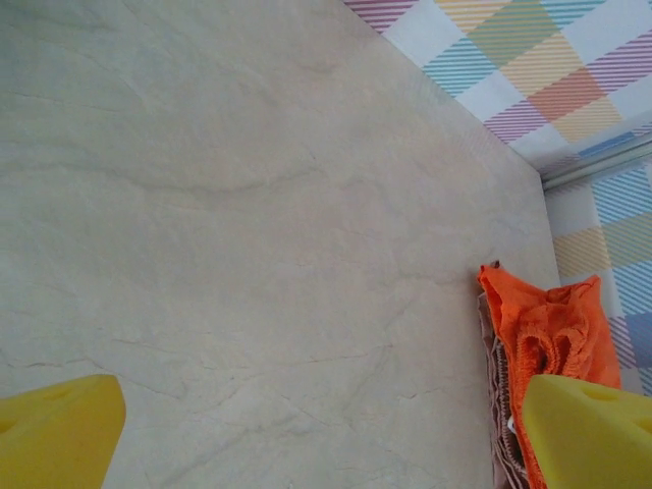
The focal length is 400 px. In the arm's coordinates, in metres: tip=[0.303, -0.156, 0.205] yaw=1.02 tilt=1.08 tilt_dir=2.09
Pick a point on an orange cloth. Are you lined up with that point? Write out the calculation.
Orange cloth: pixel (553, 331)
Where the gripper would land, going straight down: (98, 414)
Error right in the picture: about 0.418 m
Error up in the picture: about 0.089 m
Picture right, in the arm's axes = (cos(yaw), sin(yaw)) = (cos(1.02), sin(1.02)) = (0.523, 0.852)
Picture up, in the arm's axes = (-sin(yaw), cos(yaw)) = (-0.852, 0.523)
Move = error right * picture right + error up * picture up = 0.418 * (0.523, 0.852) + 0.089 * (-0.852, 0.523) = (0.143, 0.403) m
New position = tip + move = (0.303, -0.156) + (0.143, 0.403) = (0.446, 0.247) m
Length of the move = sqrt(0.143^2 + 0.403^2) = 0.428 m
Lined up (within 0.02 m)? 0.428 >= 0.02, so no
